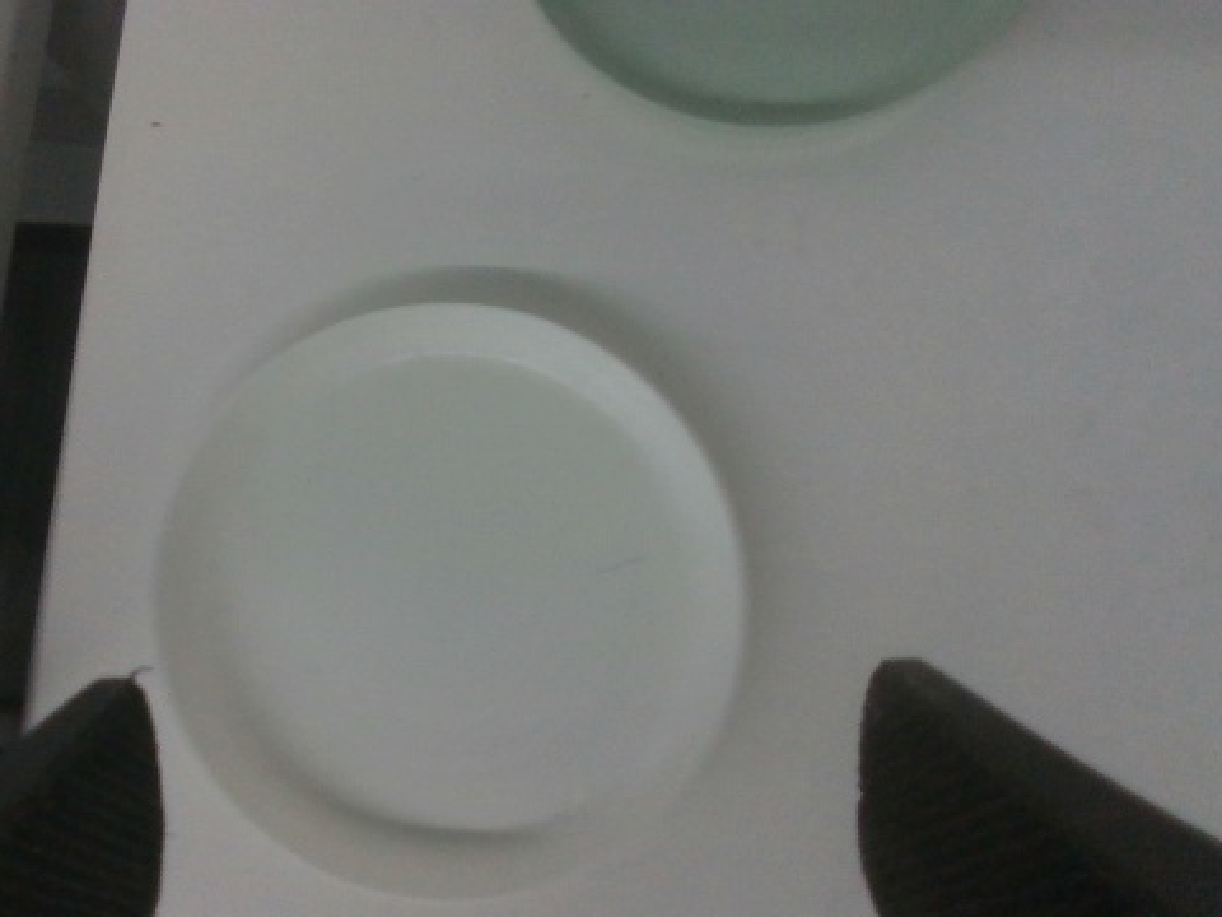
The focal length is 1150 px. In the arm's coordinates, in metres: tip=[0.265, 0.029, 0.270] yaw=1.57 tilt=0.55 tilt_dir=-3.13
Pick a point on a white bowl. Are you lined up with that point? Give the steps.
White bowl: at (454, 599)
Going straight down, the gripper lands at: (507, 704)
Gap right in the picture ~ -0.015 m
Gap up in the picture ~ 0.034 m
Picture right, in the arm's axes = (cos(yaw), sin(yaw)) = (cos(1.57), sin(1.57)) = (0.001, 1.000)
Picture up, in the arm's axes = (-sin(yaw), cos(yaw)) = (-1.000, 0.001)
Move = gap right * picture right + gap up * picture up = -0.015 * (0.001, 1.000) + 0.034 * (-1.000, 0.001) = (-0.034, -0.015) m
Goal = tip + move = (0.265, 0.029) + (-0.034, -0.015) = (0.231, 0.014) m
Distance to move = sqrt((-0.034)**2 + (-0.015)**2) = 0.037 m
Lined up (within 0.02 m)? 0.037 >= 0.02, so no
